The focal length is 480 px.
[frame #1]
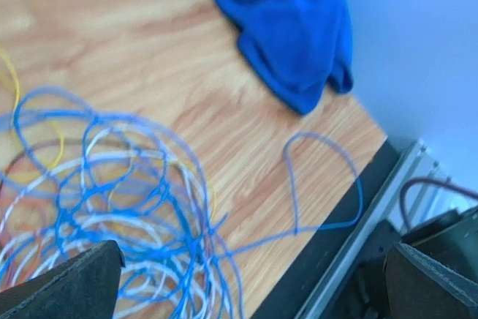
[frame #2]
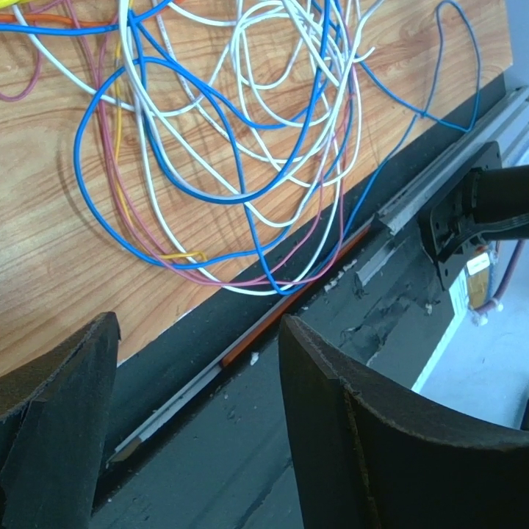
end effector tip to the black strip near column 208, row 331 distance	7.1 centimetres
